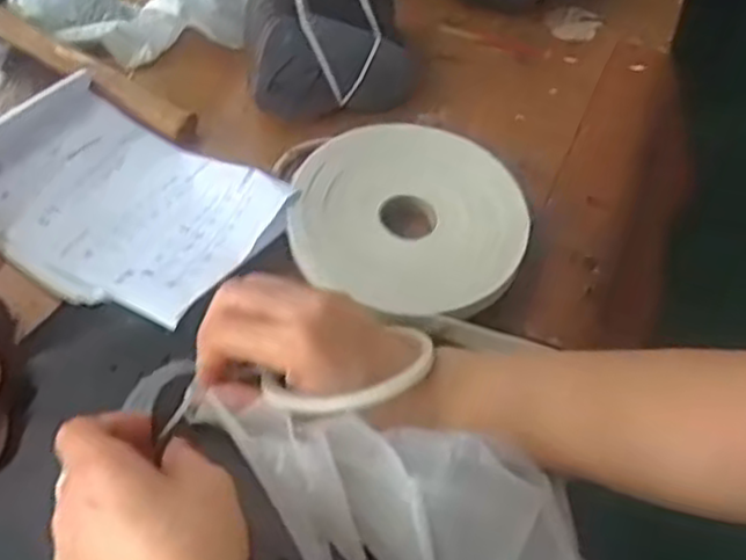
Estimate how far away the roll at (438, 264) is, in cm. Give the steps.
Edge pixels: (287, 220), (530, 220)
Actual size ≈ 16.6 cm
Size in the image = 530 − 287 = 243 px
Focal length ≈ 860 px
Depth = focal length × actual size ÷ size in the image = 860 × 16.6 ÷ 243 = 58.7 cm
